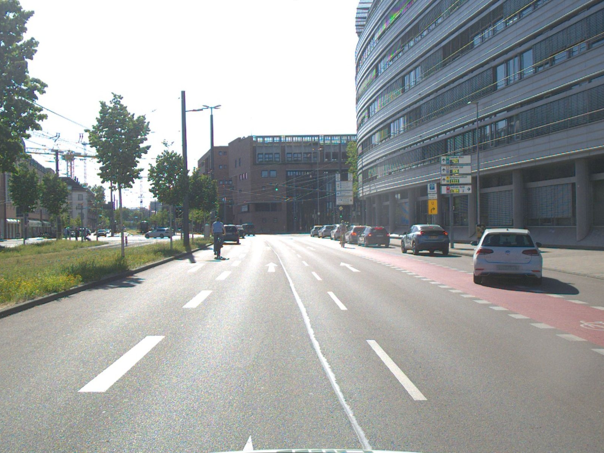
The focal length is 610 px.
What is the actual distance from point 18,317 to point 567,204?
29.5m

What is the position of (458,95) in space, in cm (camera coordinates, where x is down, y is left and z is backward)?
(-873, -1096, -4269)

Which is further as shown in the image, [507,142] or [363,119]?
[363,119]

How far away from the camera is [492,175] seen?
4097 cm

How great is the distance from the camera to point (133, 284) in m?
15.7

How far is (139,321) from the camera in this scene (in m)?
9.92

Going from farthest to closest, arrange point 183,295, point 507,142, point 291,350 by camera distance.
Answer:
point 507,142
point 183,295
point 291,350

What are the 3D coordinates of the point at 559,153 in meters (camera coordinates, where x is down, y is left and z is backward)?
(-3.55, -13.11, -31.20)

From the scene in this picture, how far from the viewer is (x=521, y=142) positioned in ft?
113

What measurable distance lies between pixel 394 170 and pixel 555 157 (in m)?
25.8

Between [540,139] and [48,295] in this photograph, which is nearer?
[48,295]

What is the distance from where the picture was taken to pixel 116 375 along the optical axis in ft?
20.4

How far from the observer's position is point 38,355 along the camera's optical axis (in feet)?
23.8

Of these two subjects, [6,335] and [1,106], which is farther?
[1,106]

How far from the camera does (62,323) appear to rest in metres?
9.61

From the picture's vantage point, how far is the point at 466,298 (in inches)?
510

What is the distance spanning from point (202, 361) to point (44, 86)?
8208mm

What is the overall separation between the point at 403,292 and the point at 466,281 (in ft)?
10.5

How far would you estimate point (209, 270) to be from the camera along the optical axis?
67.8ft

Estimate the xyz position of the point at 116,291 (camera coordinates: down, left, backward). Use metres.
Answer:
(1.43, 4.30, -14.06)

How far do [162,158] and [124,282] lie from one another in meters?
19.7

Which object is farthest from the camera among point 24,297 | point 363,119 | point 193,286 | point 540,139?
point 363,119

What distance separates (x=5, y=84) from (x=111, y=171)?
445 inches
